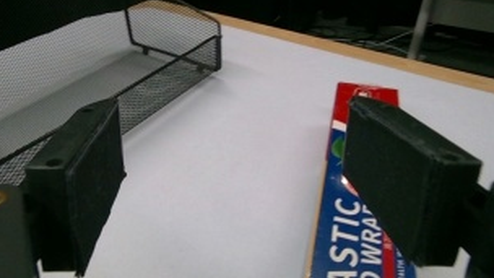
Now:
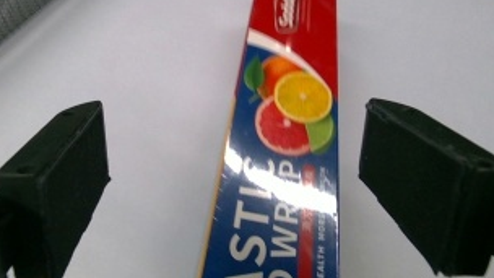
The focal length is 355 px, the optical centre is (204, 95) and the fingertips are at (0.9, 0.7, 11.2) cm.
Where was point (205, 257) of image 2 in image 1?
[312, 258]
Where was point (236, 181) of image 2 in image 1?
[331, 212]
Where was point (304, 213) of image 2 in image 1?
[385, 238]
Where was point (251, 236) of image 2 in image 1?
[345, 248]
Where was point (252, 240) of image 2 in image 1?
[346, 250]
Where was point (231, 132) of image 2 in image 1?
[325, 182]
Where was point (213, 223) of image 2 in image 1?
[316, 236]
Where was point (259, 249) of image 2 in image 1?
[352, 256]
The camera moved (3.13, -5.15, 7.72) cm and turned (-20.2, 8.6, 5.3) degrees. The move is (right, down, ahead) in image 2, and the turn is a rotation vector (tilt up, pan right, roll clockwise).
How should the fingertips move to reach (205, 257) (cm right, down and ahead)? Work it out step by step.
Same point in image 1: (312, 258)
Lens distortion: small
Without the rotation = (312, 258) rotated by (20.2, -8.6, -5.3) degrees = (256, 113)
Parallax in y = 113 - 257 = -144 px
Pixels from centre = 113 - 95 = 18 px
Depth = (focal length · move down - pixels from centre · move ahead) / parallax = (355 · (-5.15) - 18 · 7.72) / (-144) = (-1828.25 - 138.96) / (-144) = -1967.21 / (-144) = 13.7 cm
Right of the camera = (x - centre x) · depth / focal length = (205 - 204) · 13.7 / 355 = 0.0 cm
Down from the camera = (y - centre y) · depth / focal length = (257 - 95) · 13.7 / 355 = 6.3 cm
Offset = (right, down, depth) - fingertips = (0.0, 6.3, 13.7) - (0.9, 0.7, 11.2) = (-0.9, 5.6, 2.5) cm
If I closed now, would that point be between the fingertips? no
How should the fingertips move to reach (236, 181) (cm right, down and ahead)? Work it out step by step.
Same point in image 1: (331, 212)
Lens distortion: small
Without the rotation = (331, 212) rotated by (20.2, -8.6, -5.3) degrees = (273, 72)
Parallax in y = 72 - 181 = -109 px
Pixels from centre = 72 - 95 = -23 px
Depth = (focal length · move down - pixels from centre · move ahead) / parallax = (355 · (-5.15) - (-23) · 7.72) / (-109) = (-1828.25 - (-177.56)) / (-109) = -1650.69 / (-109) = 15.1 cm
Right of the camera = (x - centre x) · depth / focal length = (236 - 204) · 15.1 / 355 = 1.4 cm
Down from the camera = (y - centre y) · depth / focal length = (181 - 95) · 15.1 / 355 = 3.7 cm
Offset = (right, down, depth) - fingertips = (1.4, 3.7, 15.1) - (0.9, 0.7, 11.2) = (0.5, 3.0, 3.9) cm
If I closed now, would that point be between the fingertips? no
